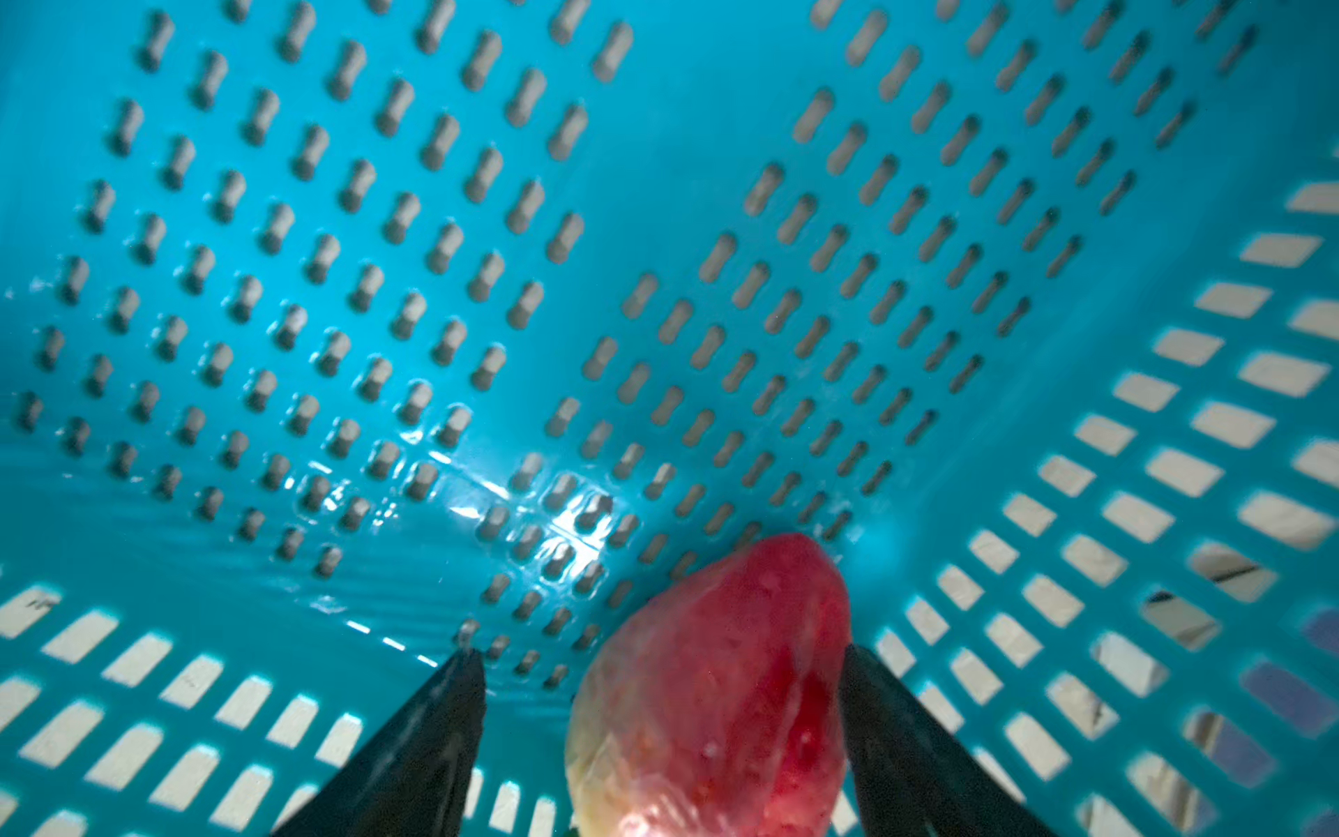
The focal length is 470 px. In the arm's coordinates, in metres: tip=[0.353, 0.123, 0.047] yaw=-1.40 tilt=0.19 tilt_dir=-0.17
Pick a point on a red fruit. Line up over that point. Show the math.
Red fruit: at (704, 734)
Where the gripper would land: (646, 555)
Error right in the picture: about 0.010 m
Error up in the picture: about -0.017 m
Picture right, in the arm's axes = (cos(yaw), sin(yaw)) = (cos(-1.40), sin(-1.40)) = (0.170, -0.985)
Picture up, in the arm's axes = (-sin(yaw), cos(yaw)) = (0.985, 0.170)
Move = error right * picture right + error up * picture up = 0.010 * (0.170, -0.985) + (-0.017) * (0.985, 0.170) = (-0.015, -0.013) m
Target = tip + move = (0.353, 0.123) + (-0.015, -0.013) = (0.338, 0.110) m
Distance to move = sqrt((-0.015)^2 + (-0.013)^2) = 0.01985 m
Lined up before moving (within 0.02 m)? 0.01985 < 0.02, so yes
